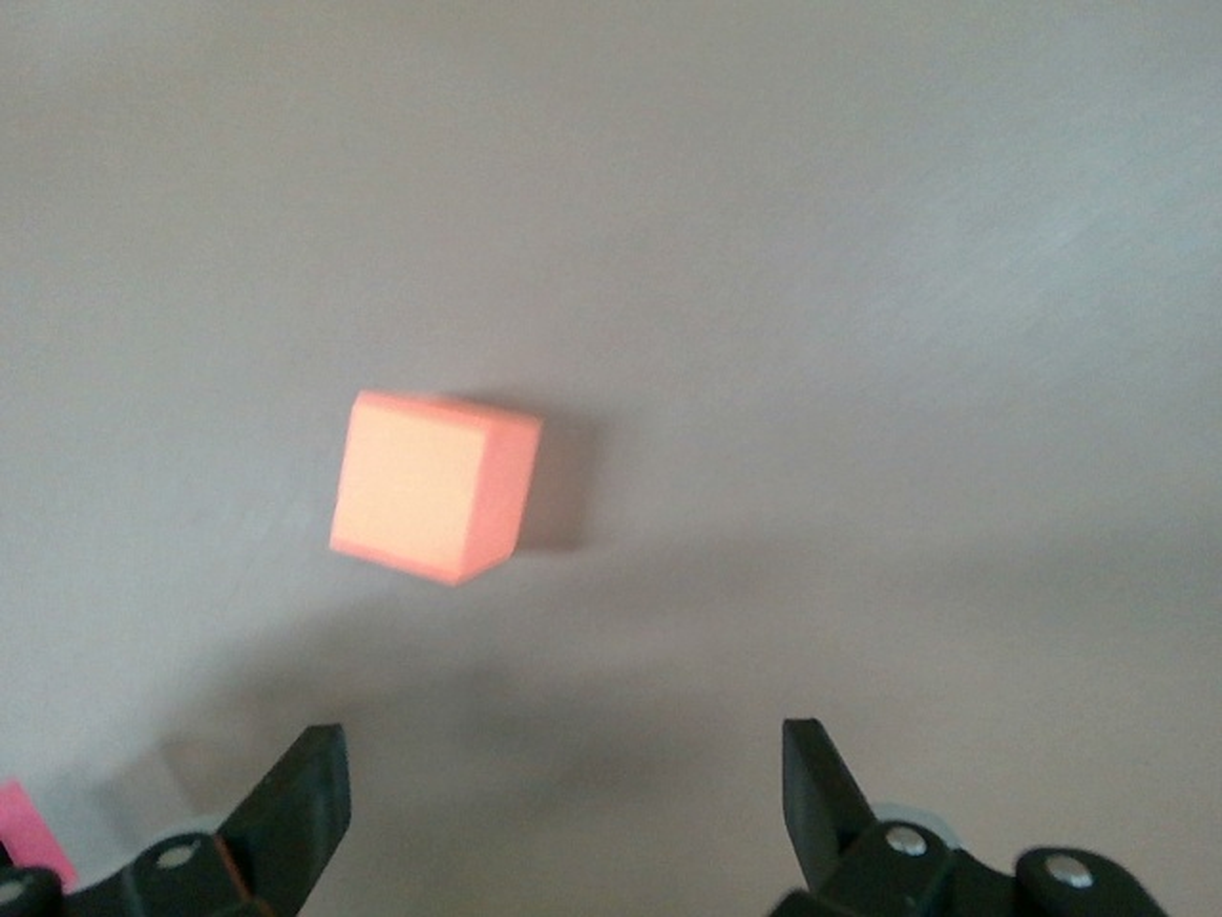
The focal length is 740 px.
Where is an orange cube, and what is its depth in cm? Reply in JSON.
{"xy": [434, 478], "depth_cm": 28.2}
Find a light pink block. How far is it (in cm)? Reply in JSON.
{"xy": [35, 851], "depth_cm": 41.5}
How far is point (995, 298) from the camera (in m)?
0.29
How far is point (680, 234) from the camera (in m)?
0.32
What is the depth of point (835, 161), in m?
0.30
